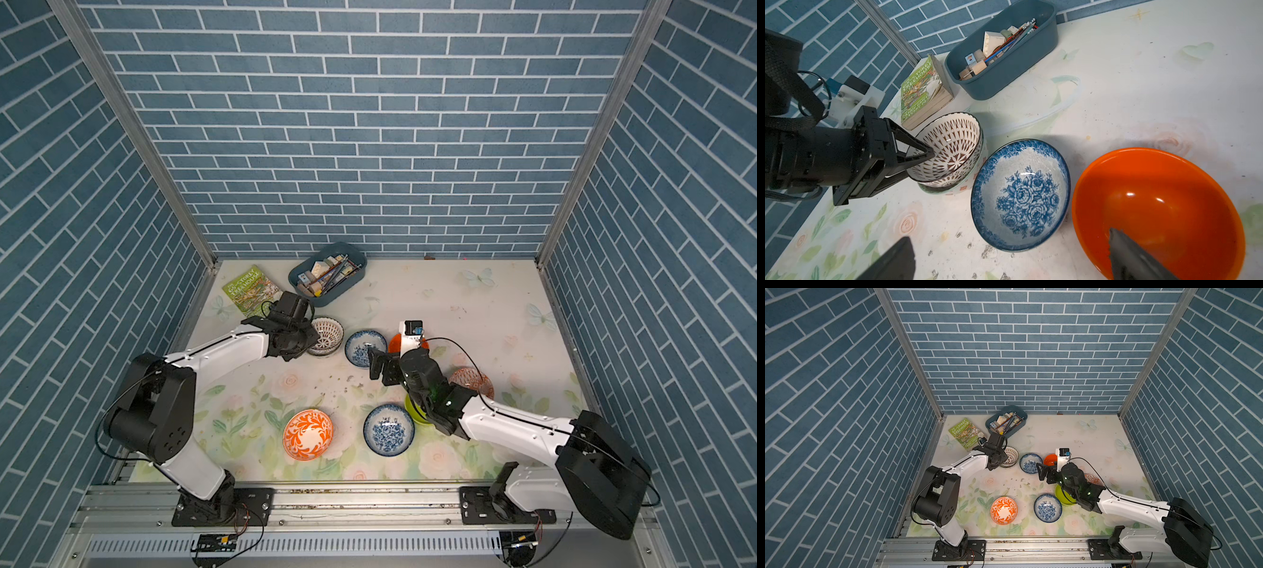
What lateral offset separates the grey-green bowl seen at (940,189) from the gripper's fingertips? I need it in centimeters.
Left 9.0 centimetres
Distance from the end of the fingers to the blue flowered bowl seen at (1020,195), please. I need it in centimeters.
17.8 centimetres
